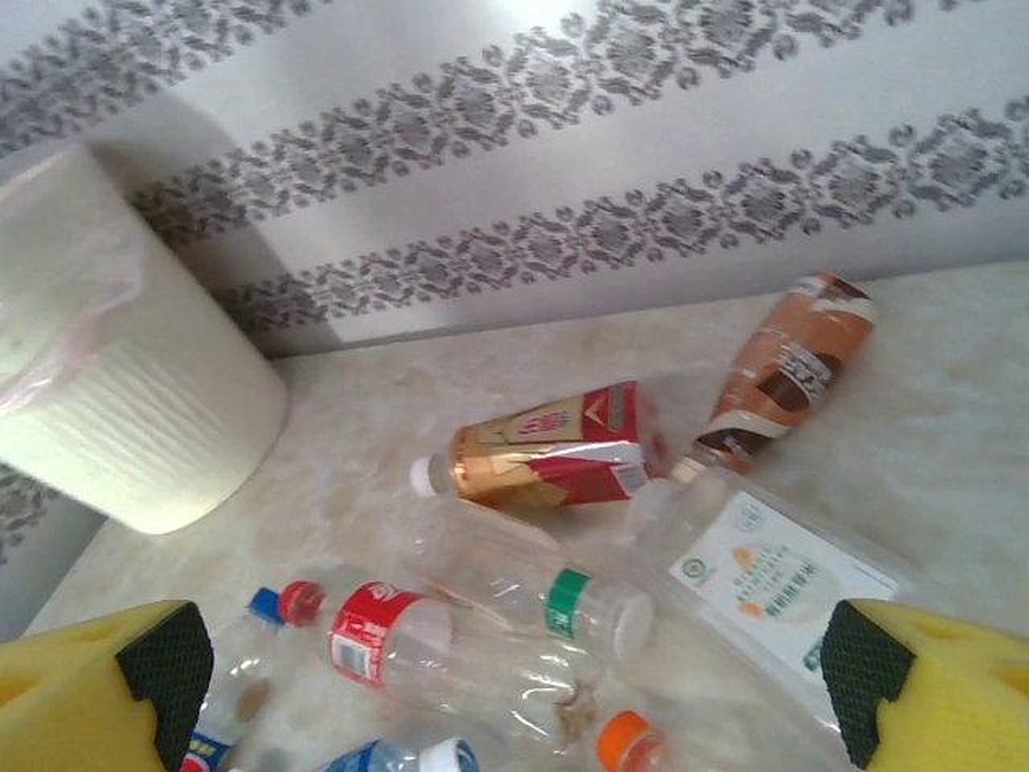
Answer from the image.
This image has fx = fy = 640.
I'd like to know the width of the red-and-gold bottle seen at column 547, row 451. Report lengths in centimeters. 6.7 cm
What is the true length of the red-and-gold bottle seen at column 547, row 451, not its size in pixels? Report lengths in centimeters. 14.2 cm
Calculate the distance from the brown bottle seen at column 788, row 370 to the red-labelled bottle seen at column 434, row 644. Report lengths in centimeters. 26.7 cm
